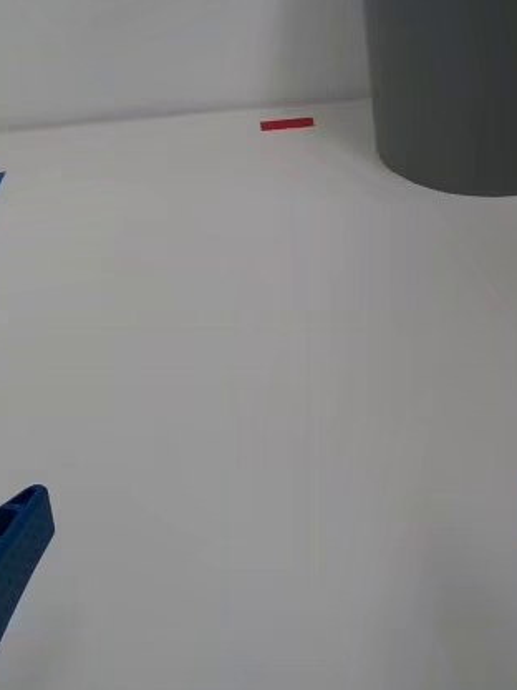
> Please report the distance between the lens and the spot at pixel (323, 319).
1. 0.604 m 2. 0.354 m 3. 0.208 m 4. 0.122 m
2
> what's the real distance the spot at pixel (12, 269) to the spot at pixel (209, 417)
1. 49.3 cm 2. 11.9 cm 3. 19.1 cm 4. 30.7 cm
3
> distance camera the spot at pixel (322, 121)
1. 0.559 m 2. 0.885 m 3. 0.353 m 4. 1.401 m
1
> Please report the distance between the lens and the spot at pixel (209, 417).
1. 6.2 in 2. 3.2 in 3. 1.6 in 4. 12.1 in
4
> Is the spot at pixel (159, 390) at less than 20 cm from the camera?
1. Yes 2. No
2
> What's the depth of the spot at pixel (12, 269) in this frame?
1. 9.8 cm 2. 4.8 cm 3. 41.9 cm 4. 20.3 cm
3
